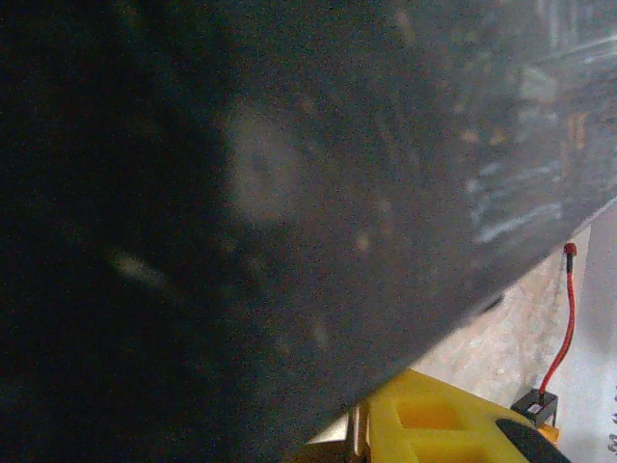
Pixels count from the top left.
Operator: Verify: the point at x=503, y=396 has smaller depth from the camera than the point at x=369, y=425.
Robot: Nope
Operator: I'm checking: the point at x=536, y=380 further than 600 millimetres from the camera?
Robot: Nope
Operator: In this image, is the point at x=614, y=345 over 1000 millimetres away from the camera?
Robot: Nope
